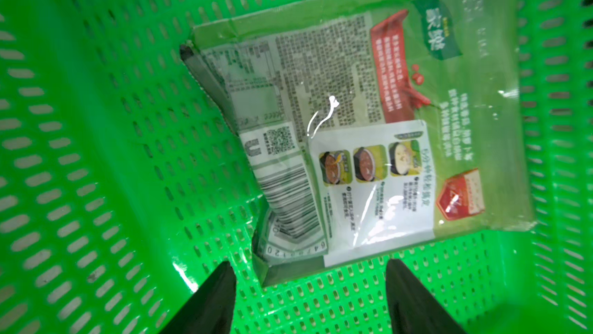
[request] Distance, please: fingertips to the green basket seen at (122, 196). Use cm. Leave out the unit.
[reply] 10.2
